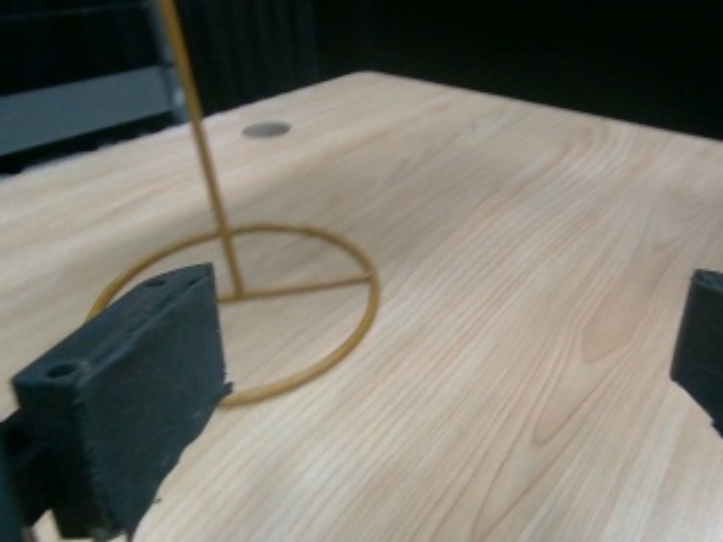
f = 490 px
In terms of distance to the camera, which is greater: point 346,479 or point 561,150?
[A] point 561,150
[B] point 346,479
A

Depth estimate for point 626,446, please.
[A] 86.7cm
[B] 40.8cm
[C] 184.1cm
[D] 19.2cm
D

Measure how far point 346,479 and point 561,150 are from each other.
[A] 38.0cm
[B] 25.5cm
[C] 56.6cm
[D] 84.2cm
A

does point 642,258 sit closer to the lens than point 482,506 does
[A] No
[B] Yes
A

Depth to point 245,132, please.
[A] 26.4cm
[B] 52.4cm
B

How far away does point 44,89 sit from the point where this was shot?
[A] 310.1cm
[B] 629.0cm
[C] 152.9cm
C

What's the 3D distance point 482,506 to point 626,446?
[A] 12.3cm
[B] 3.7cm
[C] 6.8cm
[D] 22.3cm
C

